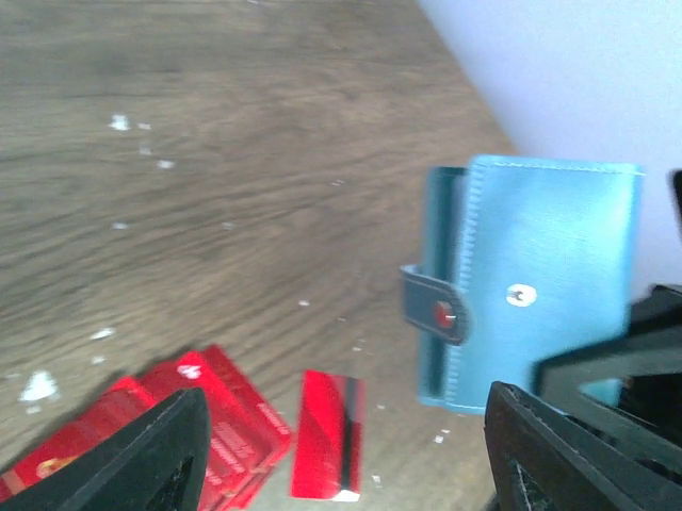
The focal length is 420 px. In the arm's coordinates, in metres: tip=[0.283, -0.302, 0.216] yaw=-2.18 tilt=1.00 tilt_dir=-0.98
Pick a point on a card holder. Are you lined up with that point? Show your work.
Card holder: at (519, 282)
Where the gripper would land if lowered straight down: (184, 449)
Gap right in the image ≈ 0.081 m
Gap up in the image ≈ 0.052 m
Image right, in the arm's axes = (cos(yaw), sin(yaw)) = (cos(-2.18), sin(-2.18)) = (-0.572, -0.820)
Image up, in the arm's axes = (-sin(yaw), cos(yaw)) = (0.820, -0.572)
Move = gap right · image right + gap up · image up = 0.081 · (-0.572, -0.820) + 0.052 · (0.820, -0.572) = (-0.004, -0.096) m
Goal = tip + move = (0.283, -0.302) + (-0.004, -0.096) = (0.279, -0.398) m
Distance to move = √((-0.004)² + (-0.096)²) = 0.096 m
Lined up (within 0.02 m)? 0.096 ≥ 0.02, so no
